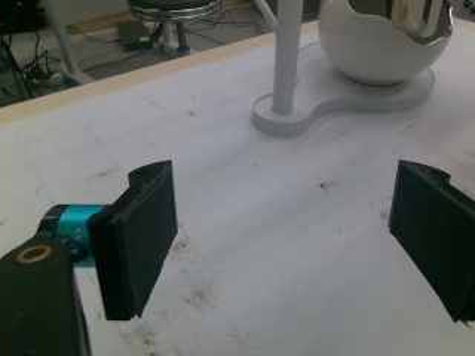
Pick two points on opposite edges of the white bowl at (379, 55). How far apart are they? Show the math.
Actual size ≈ 12.0 cm
Edges: (321, 43), (447, 43)
Size in pixels = 447 - 321 = 126 px
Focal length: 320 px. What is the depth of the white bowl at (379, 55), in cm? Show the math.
Distance from the camera = focal length × actual size / size in pixels = 320 × 12.0 / 126 = 30.5 cm
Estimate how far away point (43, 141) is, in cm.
28.8
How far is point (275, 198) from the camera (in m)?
0.245
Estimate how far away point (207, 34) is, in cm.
211.5
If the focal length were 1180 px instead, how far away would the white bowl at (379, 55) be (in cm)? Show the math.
Distance from the camera = focal length × actual size / size in pixels = 1180 × 12.0 / 126 = 112.4 cm
